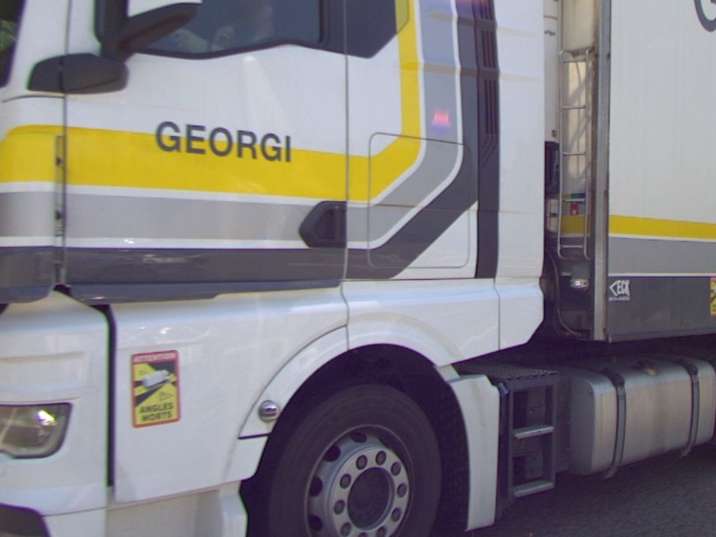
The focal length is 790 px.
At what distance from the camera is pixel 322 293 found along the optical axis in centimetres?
331

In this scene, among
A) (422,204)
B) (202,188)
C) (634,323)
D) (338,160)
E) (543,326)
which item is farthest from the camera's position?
(634,323)

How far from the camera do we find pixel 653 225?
14.6 feet

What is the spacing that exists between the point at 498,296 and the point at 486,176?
58cm

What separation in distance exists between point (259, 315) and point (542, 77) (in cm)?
197

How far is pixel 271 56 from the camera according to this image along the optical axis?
10.00ft

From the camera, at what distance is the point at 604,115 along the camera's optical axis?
4.60m

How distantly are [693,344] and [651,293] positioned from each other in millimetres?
1600

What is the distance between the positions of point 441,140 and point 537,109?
684 millimetres

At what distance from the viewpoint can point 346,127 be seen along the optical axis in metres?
3.33

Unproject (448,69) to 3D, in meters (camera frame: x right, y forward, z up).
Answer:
(0.43, 3.70, 0.91)

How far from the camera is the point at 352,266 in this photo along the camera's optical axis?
3337 millimetres

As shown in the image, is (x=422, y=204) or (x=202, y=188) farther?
(x=422, y=204)

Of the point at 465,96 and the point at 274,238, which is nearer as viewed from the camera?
the point at 274,238

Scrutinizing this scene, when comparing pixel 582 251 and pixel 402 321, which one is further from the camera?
pixel 582 251

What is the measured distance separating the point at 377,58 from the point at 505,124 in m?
0.75

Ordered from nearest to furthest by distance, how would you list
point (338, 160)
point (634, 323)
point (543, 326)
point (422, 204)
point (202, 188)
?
point (202, 188), point (338, 160), point (422, 204), point (543, 326), point (634, 323)

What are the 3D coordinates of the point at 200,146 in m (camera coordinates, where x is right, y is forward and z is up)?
(-0.60, 3.05, 0.45)

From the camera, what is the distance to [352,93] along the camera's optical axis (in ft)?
11.0

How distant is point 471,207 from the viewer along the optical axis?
146 inches

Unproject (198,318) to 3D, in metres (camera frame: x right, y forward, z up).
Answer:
(-0.61, 3.09, -0.19)

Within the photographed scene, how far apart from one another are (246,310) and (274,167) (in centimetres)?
56

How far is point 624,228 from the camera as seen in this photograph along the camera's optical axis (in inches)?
175
